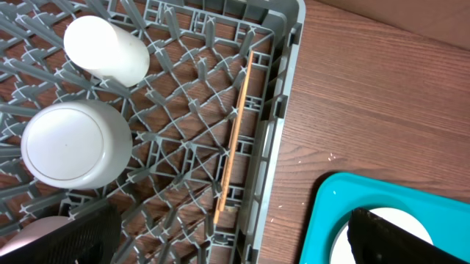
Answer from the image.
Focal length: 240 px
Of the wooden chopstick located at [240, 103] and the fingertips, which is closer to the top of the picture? The wooden chopstick located at [240, 103] is nearer the top of the picture than the fingertips.
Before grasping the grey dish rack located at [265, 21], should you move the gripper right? Yes.
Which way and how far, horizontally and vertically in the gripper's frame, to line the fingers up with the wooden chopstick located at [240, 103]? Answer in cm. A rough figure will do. Go 1 cm to the right and 4 cm down.
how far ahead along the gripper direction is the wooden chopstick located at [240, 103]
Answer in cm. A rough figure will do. Estimated 25 cm.
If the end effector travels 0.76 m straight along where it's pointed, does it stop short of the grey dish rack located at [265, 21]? No.
